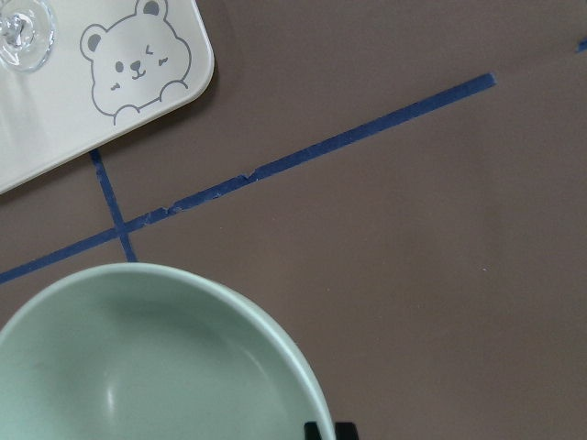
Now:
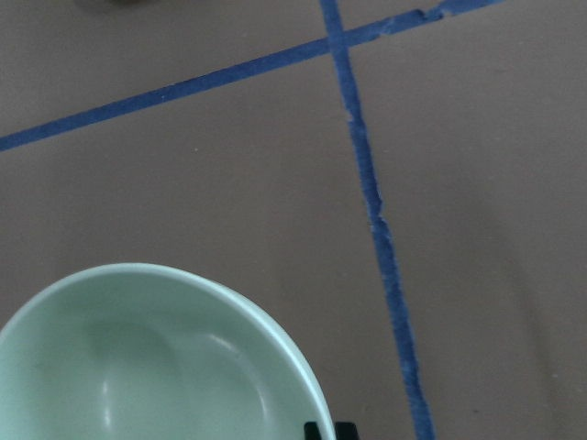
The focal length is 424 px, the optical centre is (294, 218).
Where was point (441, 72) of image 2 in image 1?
[178, 250]
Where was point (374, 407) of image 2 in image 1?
out of view
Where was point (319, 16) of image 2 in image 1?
[106, 215]
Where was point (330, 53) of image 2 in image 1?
[116, 239]
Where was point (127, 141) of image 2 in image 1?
[14, 299]
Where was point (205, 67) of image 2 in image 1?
[49, 249]
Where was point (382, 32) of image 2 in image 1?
[142, 225]
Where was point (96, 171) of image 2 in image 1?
[1, 318]
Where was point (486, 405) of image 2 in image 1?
out of view
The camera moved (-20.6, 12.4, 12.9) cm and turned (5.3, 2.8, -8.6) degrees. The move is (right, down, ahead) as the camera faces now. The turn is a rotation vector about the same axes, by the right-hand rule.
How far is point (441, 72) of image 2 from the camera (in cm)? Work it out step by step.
In image 1: (178, 250)
Lens distortion: small
Corrected for the turn = (178, 250) rotated by (-5.3, -2.8, 8.6) degrees = (148, 271)
Disparity in x = 148 - 441 = -293 px
Pixels from centre = 148 - 294 = -146 px
Depth = (focal length · move right - pixels from centre · move ahead) / disparity = (424 · (-20.6) - (-146) · 12.9) / (-293) = (-8734.4 - (-1883.4)) / (-293) = -6851 / (-293) = 23.4 cm
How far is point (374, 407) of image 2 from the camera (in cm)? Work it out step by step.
In image 1: out of view, so can't triangulate
Depth by eye ≈ 23.1 cm
